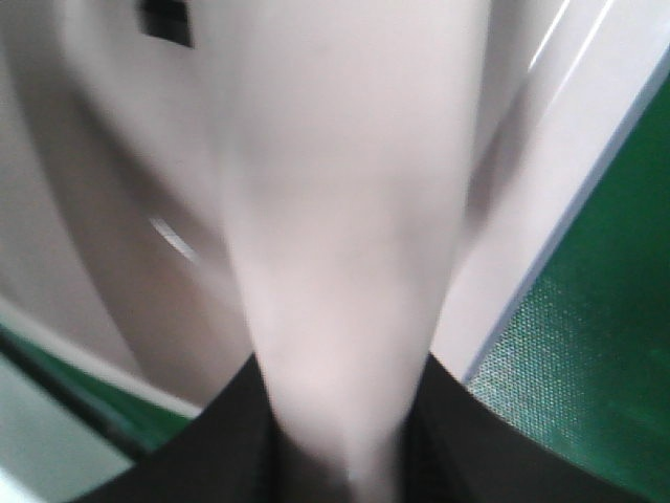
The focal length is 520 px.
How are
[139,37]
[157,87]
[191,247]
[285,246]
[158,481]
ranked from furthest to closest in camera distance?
1. [191,247]
2. [157,87]
3. [139,37]
4. [285,246]
5. [158,481]

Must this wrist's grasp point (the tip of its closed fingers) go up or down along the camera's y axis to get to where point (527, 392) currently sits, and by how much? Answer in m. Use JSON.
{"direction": "down", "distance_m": 0.022}

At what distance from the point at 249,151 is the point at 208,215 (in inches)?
3.99

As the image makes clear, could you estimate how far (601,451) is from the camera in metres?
0.174

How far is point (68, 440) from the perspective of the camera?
184mm

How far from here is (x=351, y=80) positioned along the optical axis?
0.081 metres

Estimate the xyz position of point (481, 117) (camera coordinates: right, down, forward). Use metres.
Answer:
(0.042, -0.034, 0.151)

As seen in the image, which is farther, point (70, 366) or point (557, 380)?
point (70, 366)

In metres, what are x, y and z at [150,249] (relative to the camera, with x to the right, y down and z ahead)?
(-0.067, 0.006, 0.186)

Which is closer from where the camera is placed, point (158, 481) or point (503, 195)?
point (158, 481)

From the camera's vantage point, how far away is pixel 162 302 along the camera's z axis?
7.01 inches

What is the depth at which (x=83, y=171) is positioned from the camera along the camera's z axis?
17.4 cm

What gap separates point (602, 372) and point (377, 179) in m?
0.124

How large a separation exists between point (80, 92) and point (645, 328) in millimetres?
196

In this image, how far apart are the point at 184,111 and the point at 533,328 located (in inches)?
5.18

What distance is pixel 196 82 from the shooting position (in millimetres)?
156

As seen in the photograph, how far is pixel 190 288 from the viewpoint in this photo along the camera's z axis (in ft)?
0.613

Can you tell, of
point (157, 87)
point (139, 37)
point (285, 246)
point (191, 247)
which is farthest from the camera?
point (191, 247)

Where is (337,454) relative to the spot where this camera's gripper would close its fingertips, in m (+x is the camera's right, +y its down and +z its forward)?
(0.000, 0.007, -0.033)

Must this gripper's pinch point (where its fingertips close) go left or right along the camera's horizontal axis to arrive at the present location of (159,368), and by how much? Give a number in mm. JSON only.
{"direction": "left", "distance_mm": 55}

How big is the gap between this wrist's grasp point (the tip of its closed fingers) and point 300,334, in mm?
38

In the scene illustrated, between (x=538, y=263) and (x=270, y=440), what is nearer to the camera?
(x=270, y=440)

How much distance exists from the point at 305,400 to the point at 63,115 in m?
0.142

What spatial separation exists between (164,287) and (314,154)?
0.388ft

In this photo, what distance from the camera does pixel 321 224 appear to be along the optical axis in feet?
0.279

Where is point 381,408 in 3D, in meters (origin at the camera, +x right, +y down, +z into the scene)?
(0.008, 0.030, 0.089)

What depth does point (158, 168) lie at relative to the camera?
0.182 meters
